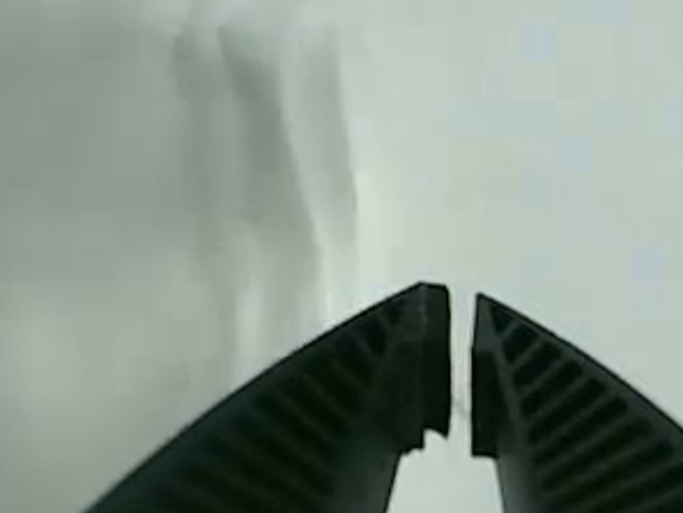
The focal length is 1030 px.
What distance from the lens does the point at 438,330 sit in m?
0.127

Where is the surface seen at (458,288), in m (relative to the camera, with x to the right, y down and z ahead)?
(0.021, 0.006, 0.185)

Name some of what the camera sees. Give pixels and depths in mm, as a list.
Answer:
- white shirt [44,263]: 199 mm

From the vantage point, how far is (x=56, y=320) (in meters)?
0.200

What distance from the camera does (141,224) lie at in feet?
0.637

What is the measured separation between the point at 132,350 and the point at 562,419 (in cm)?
10.9

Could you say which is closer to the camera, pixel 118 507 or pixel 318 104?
pixel 118 507

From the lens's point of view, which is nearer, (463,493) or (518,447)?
(518,447)

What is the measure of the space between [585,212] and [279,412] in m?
0.087

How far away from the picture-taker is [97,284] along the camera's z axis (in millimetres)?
197

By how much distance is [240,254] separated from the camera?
192 millimetres

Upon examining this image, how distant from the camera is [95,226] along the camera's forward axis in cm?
19.6

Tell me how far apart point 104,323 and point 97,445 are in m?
0.022

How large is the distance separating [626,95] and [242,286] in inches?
3.01

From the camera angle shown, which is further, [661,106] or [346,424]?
[661,106]

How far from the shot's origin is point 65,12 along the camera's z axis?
19.1 centimetres

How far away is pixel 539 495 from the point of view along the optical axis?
9.7 cm

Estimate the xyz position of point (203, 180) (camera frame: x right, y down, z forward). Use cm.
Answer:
(-2.4, -1.4, 19.1)
